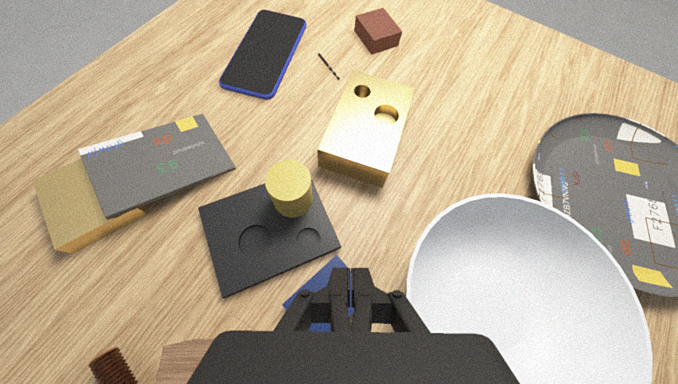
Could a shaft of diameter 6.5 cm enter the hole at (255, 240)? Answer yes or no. no
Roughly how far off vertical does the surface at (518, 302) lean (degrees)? 90
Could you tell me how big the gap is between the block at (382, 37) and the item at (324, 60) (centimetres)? 6.1
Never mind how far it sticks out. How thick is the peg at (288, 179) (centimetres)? 3.9
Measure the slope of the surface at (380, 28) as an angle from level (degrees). 0
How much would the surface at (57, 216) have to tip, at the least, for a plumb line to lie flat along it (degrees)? 90
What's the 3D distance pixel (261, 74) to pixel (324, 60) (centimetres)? 8.4
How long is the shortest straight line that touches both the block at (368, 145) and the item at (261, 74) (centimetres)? 8.4
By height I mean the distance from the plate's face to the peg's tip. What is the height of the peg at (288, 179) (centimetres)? 4.7
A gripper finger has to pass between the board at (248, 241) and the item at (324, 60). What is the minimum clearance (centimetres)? 13.7
